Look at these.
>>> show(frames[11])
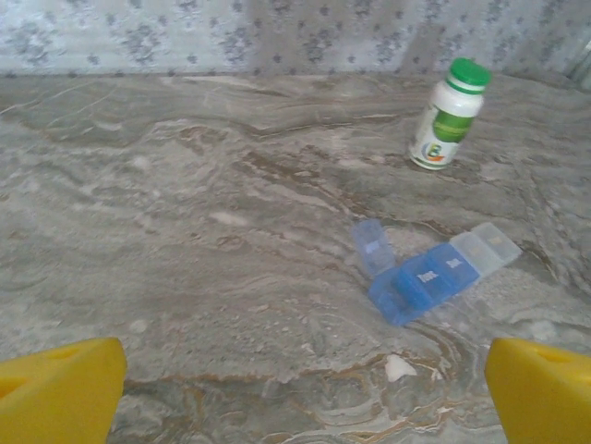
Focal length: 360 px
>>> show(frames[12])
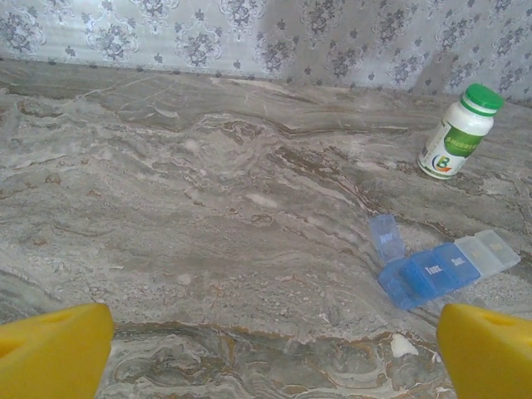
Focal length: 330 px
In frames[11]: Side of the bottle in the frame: right.
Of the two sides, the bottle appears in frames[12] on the right.
